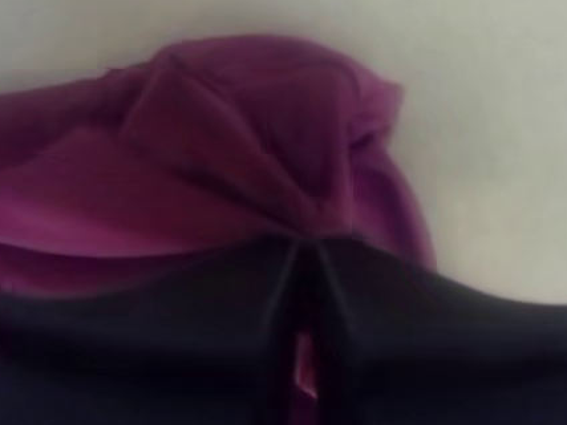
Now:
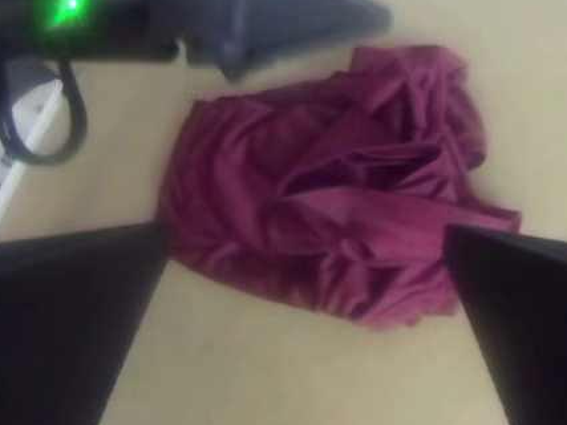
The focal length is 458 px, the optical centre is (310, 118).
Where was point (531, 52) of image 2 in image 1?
[482, 43]
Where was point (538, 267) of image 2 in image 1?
on the gripper
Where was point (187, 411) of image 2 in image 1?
out of view
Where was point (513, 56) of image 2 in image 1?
[433, 51]
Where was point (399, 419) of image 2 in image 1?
out of view
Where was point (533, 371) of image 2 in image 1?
on the gripper
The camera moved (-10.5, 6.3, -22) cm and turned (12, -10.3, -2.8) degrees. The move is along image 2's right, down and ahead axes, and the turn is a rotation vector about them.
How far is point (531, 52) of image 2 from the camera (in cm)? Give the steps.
Same point in image 1: (482, 43)
Lens distortion: too large to triangulate
Depth by eye ≈ 35.0 cm
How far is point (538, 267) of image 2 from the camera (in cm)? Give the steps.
Same point in image 1: it moves with the camera, so can't triangulate
Depth by eye ≈ 6.9 cm
